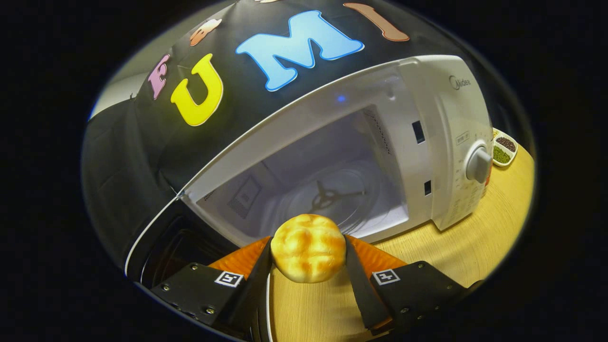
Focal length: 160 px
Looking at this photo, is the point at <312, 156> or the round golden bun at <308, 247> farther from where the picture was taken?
The point at <312, 156>.
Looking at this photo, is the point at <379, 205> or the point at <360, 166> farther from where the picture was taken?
The point at <360, 166>.
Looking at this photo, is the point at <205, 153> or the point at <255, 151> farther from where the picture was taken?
The point at <205, 153>.
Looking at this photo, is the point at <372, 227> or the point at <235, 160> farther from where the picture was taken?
The point at <372, 227>.
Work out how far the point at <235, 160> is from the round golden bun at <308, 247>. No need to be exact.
106 millimetres.
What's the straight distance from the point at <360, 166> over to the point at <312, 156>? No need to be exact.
123 millimetres.
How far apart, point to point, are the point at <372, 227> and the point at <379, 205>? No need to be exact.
44 millimetres.
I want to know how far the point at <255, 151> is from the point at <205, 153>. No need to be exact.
580 millimetres.
